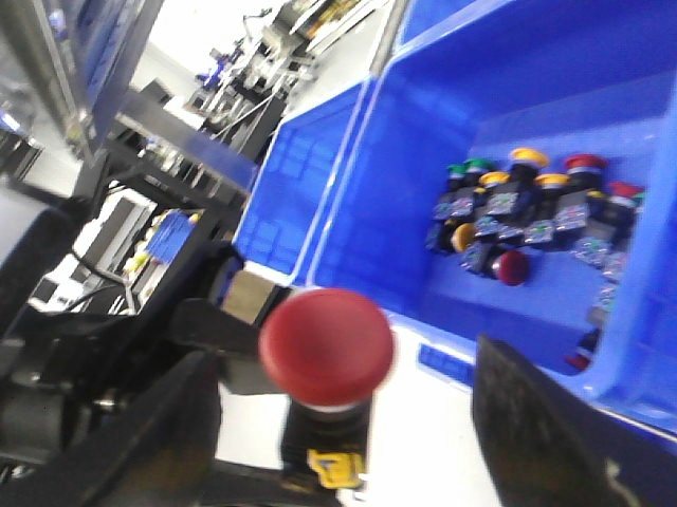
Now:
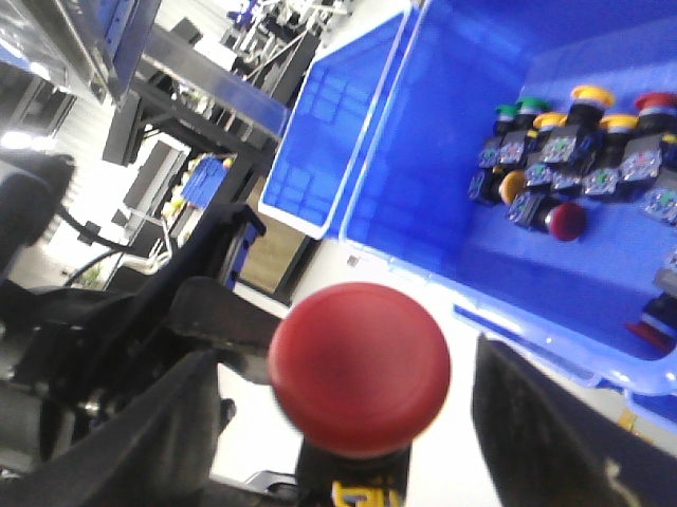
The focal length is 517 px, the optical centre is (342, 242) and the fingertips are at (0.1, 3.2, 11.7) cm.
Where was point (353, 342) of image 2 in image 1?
[323, 327]
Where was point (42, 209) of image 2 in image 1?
[62, 243]
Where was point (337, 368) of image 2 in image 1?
[314, 346]
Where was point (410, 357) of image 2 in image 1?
[365, 337]
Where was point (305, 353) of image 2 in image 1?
[289, 337]
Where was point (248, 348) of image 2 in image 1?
[236, 354]
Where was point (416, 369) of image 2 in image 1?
[369, 344]
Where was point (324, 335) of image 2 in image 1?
[303, 325]
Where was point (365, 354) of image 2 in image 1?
[334, 337]
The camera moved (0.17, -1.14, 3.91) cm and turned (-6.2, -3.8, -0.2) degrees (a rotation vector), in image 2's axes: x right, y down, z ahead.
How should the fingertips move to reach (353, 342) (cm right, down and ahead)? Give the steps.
Match in image 1: (323, 327)
Lens distortion: small
With the camera's turn undone = (323, 327) rotated by (6.2, 3.8, 0.2) degrees = (357, 270)
Parallax in y = 270 − 342 = -72 px
Pixels from centre = 270 − 242 = 28 px
Depth = (focal length × move down − pixels from centre × move ahead) / parallax = (517 × (-1.14) − 28 × 3.91) / (-72) = (-589.38 − 109.48) / (-72) = -698.86 / (-72) = 9.7 cm
Right of the camera = (x − centre x) × depth / focal length = (353 − 342) × 9.7 / 517 = 0.2 cm
Down from the camera = (y − centre y) × depth / focal length = (342 − 242) × 9.7 / 517 = 1.9 cm
Offset = (right, down, depth) − fingertips = (0.2, 1.9, 9.7) − (0.1, 3.2, 11.7) = (0.1, -1.3, -2.0) cm
If I closed now, would that point be between the fingertips? no
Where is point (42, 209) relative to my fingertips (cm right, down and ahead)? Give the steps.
Match in image 1: (62, 243)
Lens distortion: small
With the camera's turn undone = (62, 243) rotated by (6.2, 3.8, 0.2) degrees = (104, 187)
Parallax in x = 104 − 42 = 62 px
Pixels from centre = 104 − 342 = -238 px
Depth = (focal length × move right − pixels from centre × move ahead) / parallax = (517 × 0.17 − (-238) × 3.91) / 62 = (87.89 − (-930.58)) / 62 = 1018.47 / 62 = 16.4 cm
Right of the camera ≈ -9.3 cm
Down from the camera ≈ -1.0 cm
Offset = (right, down, depth) − fingertips = (-9.3, -1.0, 16.4) − (0.1, 3.2, 11.7) = (-9.4, -4.2, 4.7) cm
If I closed now, would that point be between the fingertips? no
